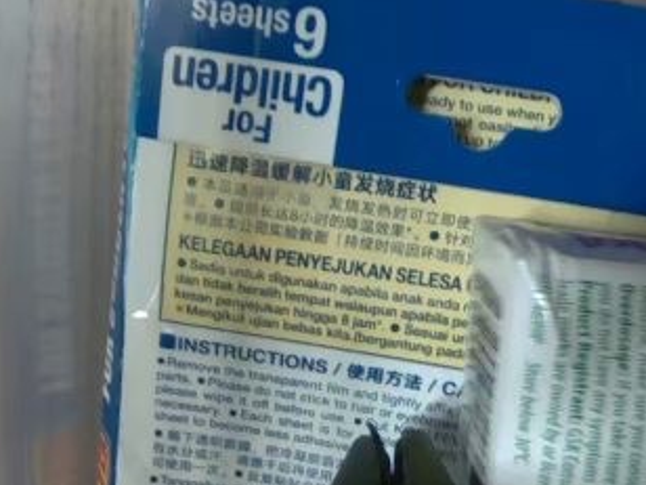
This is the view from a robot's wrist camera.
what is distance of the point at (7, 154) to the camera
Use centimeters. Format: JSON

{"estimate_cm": 13.9}

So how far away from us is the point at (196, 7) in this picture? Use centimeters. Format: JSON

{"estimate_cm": 9.6}

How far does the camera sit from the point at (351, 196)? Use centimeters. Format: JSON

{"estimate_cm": 10.0}

